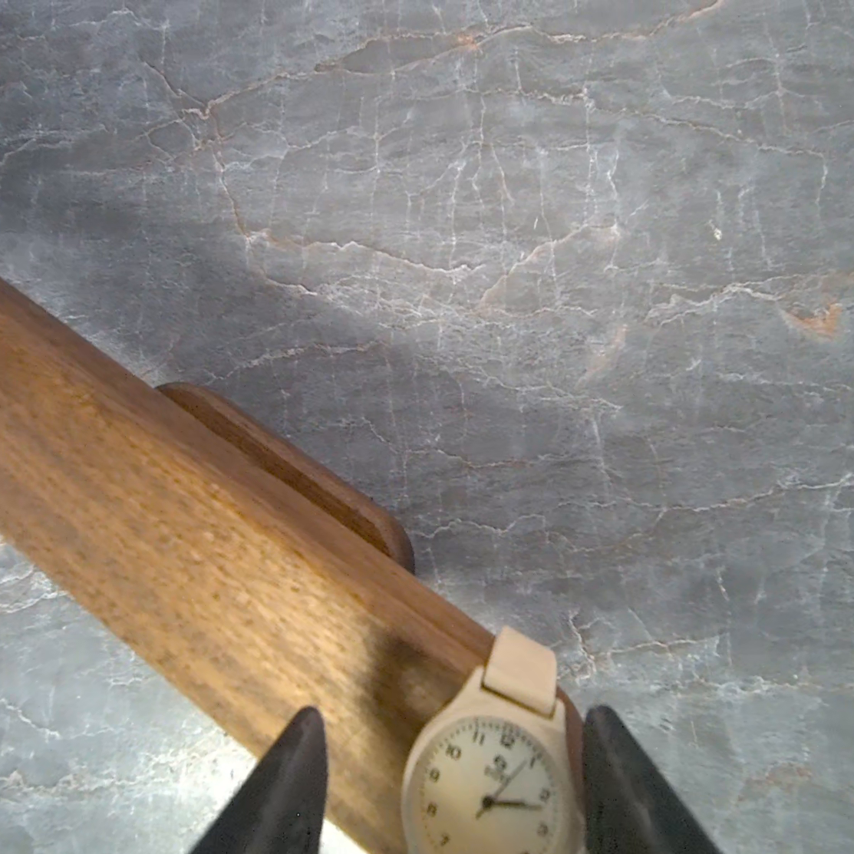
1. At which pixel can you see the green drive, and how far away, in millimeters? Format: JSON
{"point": null, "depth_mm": null}
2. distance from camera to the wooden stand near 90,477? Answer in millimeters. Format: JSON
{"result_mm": 121}
